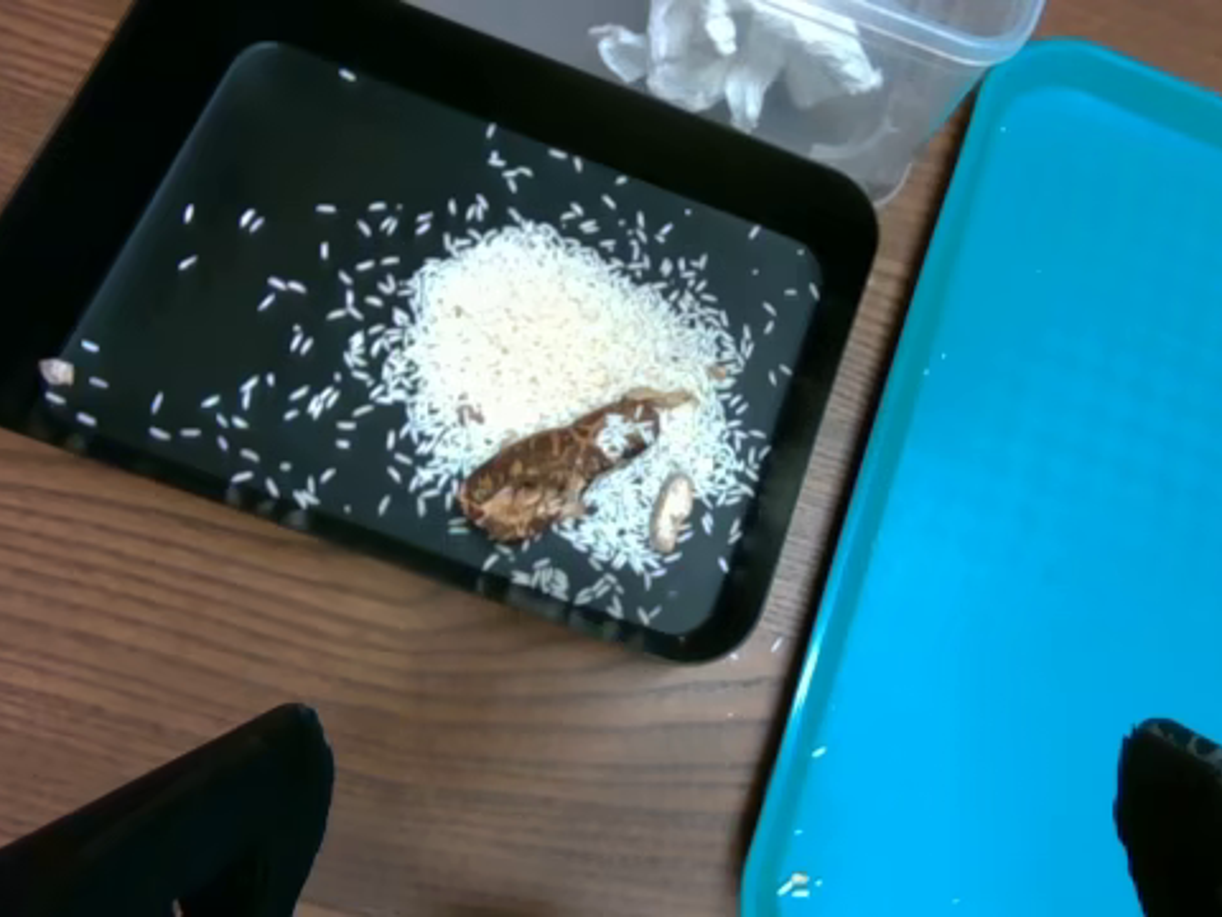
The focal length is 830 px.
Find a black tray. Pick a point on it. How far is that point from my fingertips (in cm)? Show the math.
Where the fingertips would meet: pixel (720, 753), depth ≈ 9.5 cm
Black tray: pixel (220, 126), depth ≈ 31.0 cm
Ahead = object depth - fingertip depth = 31.0 - 9.5 = 21.5 cm
Right of the fingertips ≈ -19.2 cm
Down from the fingertips ≈ -16.0 cm
Distance = √(ahead² + right² + down²) = √(21.5² + (-19.2)² + (-16.0)²) = 33.0 cm
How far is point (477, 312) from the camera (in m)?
0.31
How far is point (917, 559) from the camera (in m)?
0.32
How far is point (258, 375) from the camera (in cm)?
29.3
